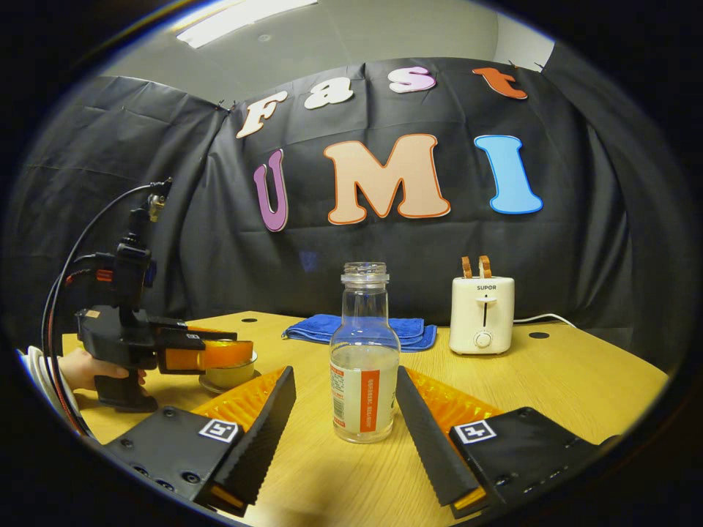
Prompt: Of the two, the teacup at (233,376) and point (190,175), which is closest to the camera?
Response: teacup at (233,376)

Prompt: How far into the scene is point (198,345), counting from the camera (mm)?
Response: 206

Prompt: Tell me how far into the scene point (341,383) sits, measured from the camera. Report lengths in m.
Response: 0.156

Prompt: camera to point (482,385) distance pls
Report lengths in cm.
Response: 24.5

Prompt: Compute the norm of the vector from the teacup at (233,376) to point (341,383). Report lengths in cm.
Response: 17.0

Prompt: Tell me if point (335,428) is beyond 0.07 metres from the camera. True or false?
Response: True

